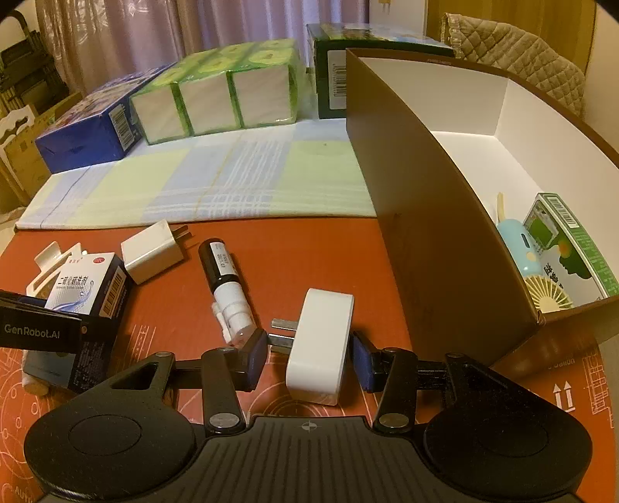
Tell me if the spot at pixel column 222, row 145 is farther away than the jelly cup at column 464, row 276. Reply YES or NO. I can't spot any jelly cup.
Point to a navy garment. I can't find the navy garment in this picture.
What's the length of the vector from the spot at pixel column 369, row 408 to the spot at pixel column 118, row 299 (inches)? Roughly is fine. It's about 8 inches.
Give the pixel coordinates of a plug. column 321, row 344
